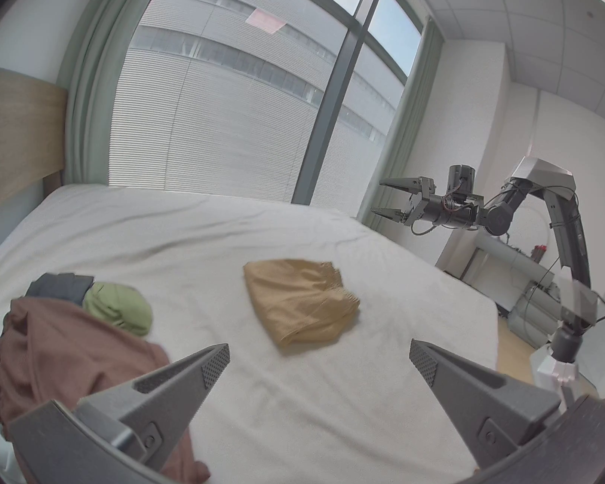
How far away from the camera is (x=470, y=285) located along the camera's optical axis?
6.390ft

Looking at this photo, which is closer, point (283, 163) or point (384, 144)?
point (283, 163)

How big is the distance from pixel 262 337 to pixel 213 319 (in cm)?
9.7

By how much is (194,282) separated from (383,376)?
0.44m

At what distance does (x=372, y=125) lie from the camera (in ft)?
5.26

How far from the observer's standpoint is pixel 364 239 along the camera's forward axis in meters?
1.12

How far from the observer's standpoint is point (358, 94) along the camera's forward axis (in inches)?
54.61

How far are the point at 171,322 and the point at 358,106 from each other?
1.89 m

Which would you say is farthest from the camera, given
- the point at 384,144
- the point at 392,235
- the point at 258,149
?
the point at 392,235

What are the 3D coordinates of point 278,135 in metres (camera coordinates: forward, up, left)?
(1.318, 0.779, 0.181)

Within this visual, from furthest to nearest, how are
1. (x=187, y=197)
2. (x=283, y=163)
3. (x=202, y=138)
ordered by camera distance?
(x=283, y=163)
(x=202, y=138)
(x=187, y=197)

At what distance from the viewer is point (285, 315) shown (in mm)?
344

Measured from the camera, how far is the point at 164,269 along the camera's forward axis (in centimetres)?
39.4

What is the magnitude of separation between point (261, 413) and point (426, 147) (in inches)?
96.71

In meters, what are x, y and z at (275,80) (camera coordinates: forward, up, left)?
(1.101, 1.104, 0.204)

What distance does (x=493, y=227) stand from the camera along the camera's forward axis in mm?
261

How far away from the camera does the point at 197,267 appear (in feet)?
1.46

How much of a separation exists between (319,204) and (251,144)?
762mm

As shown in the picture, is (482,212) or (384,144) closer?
(482,212)

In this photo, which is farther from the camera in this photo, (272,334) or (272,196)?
(272,196)

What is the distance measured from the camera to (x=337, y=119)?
1.41m

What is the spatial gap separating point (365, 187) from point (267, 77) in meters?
1.34

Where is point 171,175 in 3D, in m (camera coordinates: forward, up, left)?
(1.013, 0.403, 0.793)
